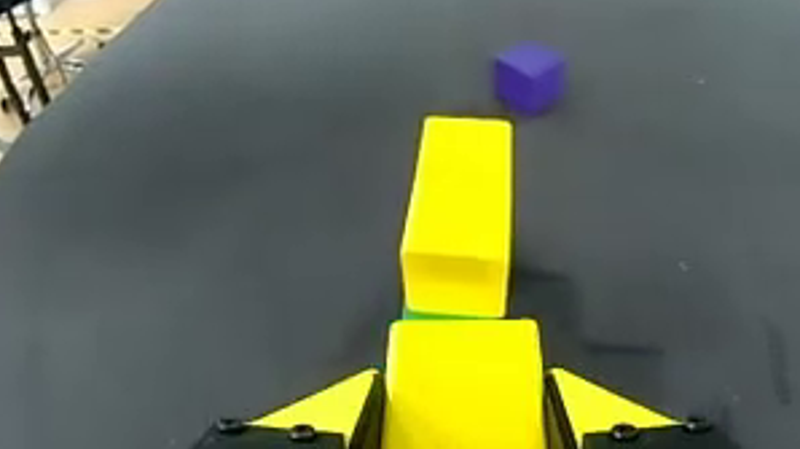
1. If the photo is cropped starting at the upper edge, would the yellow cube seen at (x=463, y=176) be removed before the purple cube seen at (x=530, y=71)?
no
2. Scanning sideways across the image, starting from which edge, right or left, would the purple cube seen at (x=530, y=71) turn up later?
left
